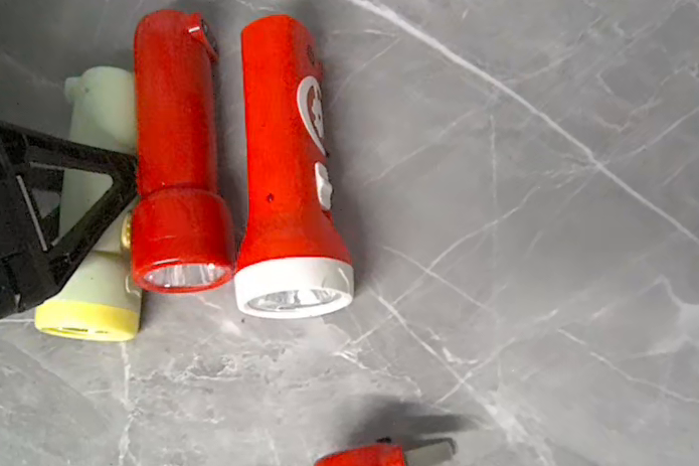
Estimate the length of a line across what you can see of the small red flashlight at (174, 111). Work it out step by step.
Actual size: about 12.3 cm
Opposite edges: (169, 10), (183, 292)
Apparent size = sqrt((183 - 169)^2 + (292 - 10)^2) = 282 px
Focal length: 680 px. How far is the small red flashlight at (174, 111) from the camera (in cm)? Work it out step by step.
Depth = focal length * actual size / apparent size = 680 * 12.3 / 282 = 29.7 cm
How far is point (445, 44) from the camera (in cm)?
29.0
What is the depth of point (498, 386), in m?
0.260
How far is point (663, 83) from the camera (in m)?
0.252
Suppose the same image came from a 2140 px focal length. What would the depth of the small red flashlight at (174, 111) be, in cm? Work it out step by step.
Depth = focal length * actual size / apparent size = 2140 * 12.3 / 282 = 93.3 cm
